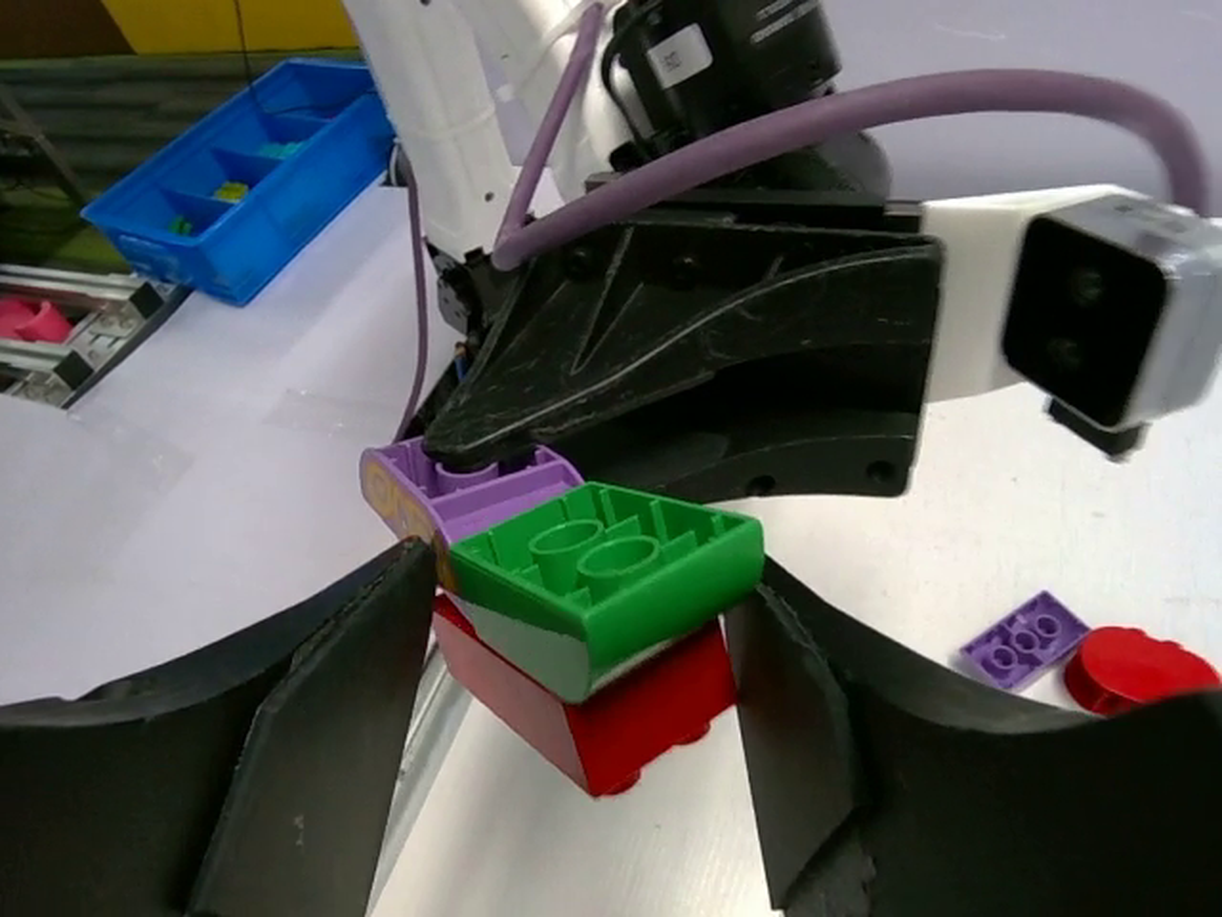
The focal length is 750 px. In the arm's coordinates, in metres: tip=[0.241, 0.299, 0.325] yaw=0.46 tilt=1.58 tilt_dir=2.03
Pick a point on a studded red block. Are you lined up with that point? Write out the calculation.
Studded red block: pixel (659, 707)
Spot straight below the gripper: (688, 878)
Gap right in the image ≈ 0.015 m (measured parallel to the ground, though from here the point appears left of the landing spot)
Gap up in the image ≈ -0.033 m (measured parallel to the ground, though from here the point appears above the landing spot)
Image right, in the arm's axes = (cos(yaw), sin(yaw)) = (cos(0.46), sin(0.46)) = (0.896, 0.444)
Image up, in the arm's axes = (-sin(yaw), cos(yaw)) = (-0.444, 0.896)
Move = gap right × image right + gap up × image up = 0.015 × (0.896, 0.444) + (-0.033) × (-0.444, 0.896) = (0.028, -0.023) m
Goal = tip + move = (0.241, 0.299) + (0.028, -0.023) = (0.269, 0.276) m
Distance to move = √(0.028² + (-0.023)²) = 0.036 m
Lined up (within 0.02 m)? 0.036 ≥ 0.02, so no
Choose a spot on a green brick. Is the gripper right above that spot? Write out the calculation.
Green brick: pixel (583, 583)
Spot straight below the gripper: (688, 878)
Gap right in the image ≈ 0.006 m (measured parallel to the ground, though from here the point appears left of the landing spot)
Gap up in the image ≈ -0.025 m (measured parallel to the ground, though from here the point appears above the landing spot)
Image right, in the arm's axes = (cos(yaw), sin(yaw)) = (cos(0.46), sin(0.46)) = (0.896, 0.444)
Image up, in the arm's axes = (-sin(yaw), cos(yaw)) = (-0.444, 0.896)
Move = gap right × image right + gap up × image up = 0.006 × (0.896, 0.444) + (-0.025) × (-0.444, 0.896) = (0.016, -0.020) m
Goal = tip + move = (0.241, 0.299) + (0.016, -0.020) = (0.257, 0.279) m
Distance to move = √(0.016² + (-0.020)²) = 0.026 m
Lined up (within 0.02 m)? 0.026 ≥ 0.02, so no
